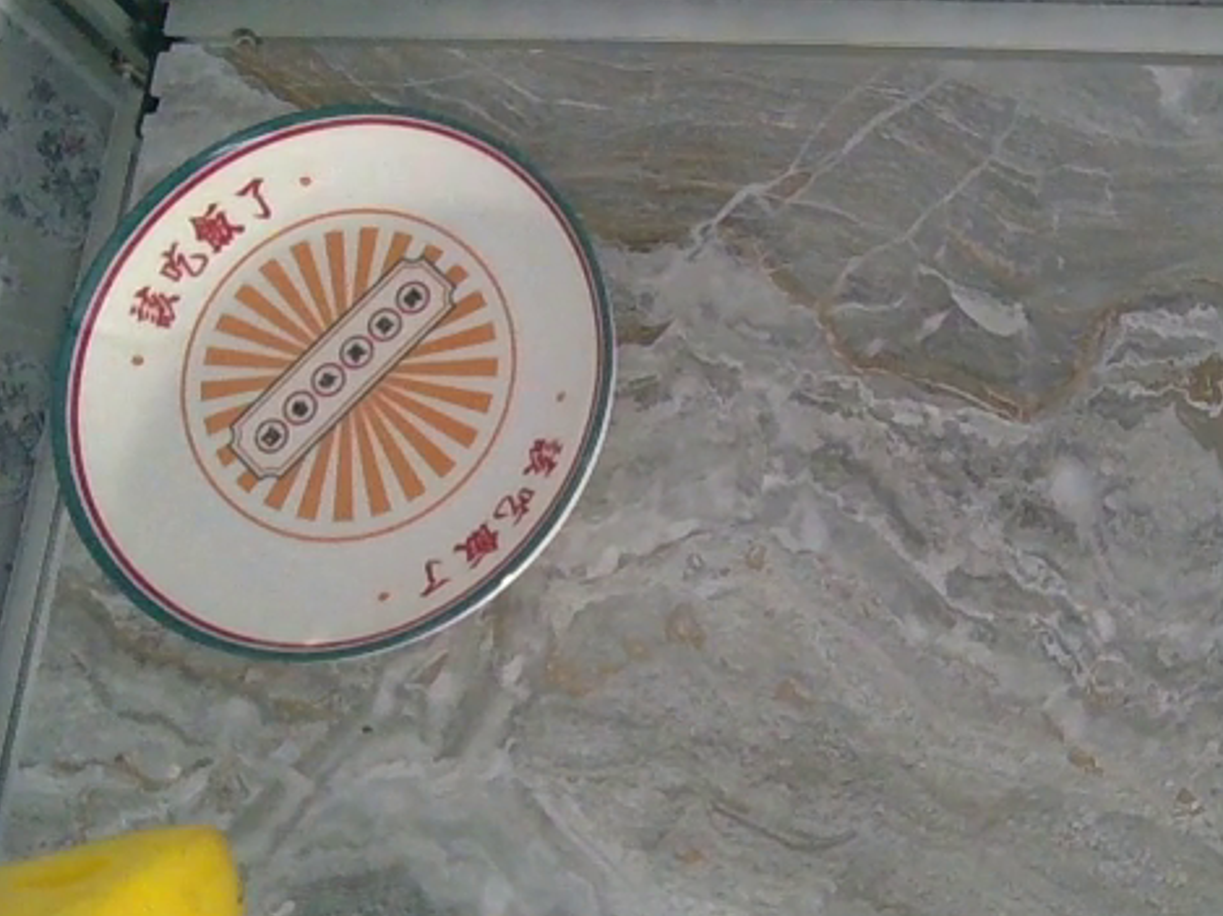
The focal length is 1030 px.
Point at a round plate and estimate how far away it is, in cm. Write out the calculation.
Position in the image: (337, 390)
Edge pixels: (61, 382), (611, 382)
Size in pixels = 611 - 61 = 550 px
Real size ~ 19.8 cm
Depth = focal length * real size / size in pixels = 1030 * 19.8 / 550 = 37.1 cm
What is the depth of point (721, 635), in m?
0.35
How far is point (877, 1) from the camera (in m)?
0.41
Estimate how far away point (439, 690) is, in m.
0.35
